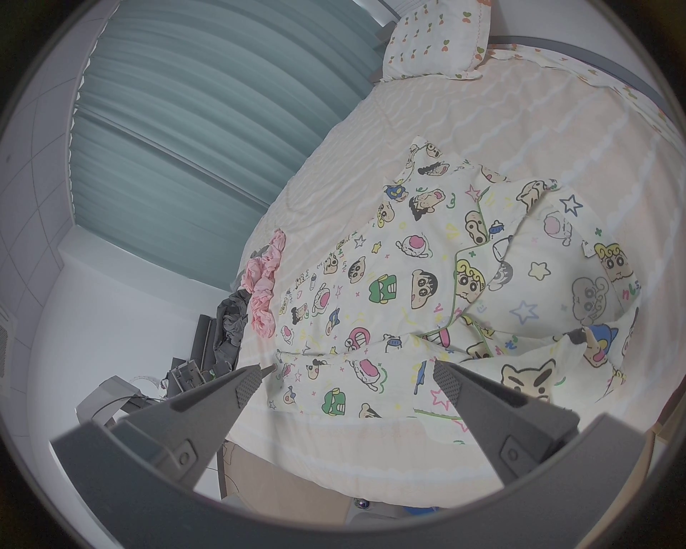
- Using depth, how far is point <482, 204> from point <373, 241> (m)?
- 0.187 m
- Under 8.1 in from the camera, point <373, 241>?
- nope
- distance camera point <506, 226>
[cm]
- 15.8 cm
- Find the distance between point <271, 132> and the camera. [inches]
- 42.9 in
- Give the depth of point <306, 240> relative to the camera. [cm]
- 55.1 cm
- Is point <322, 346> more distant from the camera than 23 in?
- nope
